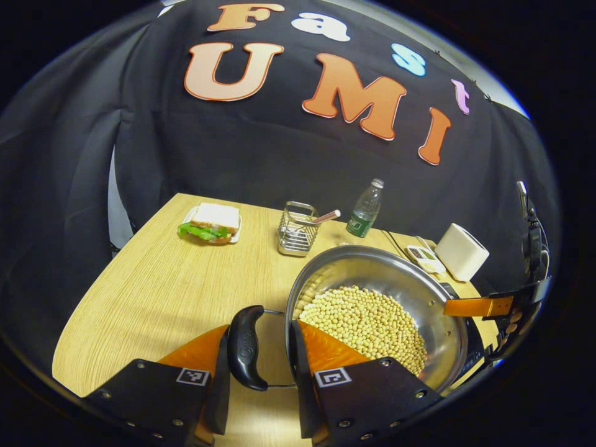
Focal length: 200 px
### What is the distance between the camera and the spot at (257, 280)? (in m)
Approximately 0.348 metres.

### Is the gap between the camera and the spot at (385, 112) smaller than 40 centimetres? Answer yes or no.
No.

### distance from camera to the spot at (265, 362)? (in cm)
Approximately 19.5 centimetres.

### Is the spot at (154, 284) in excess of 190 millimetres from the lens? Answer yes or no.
Yes.

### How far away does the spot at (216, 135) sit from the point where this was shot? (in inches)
Approximately 22.4 inches.

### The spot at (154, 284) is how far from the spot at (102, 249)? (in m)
Approximately 0.506 metres.

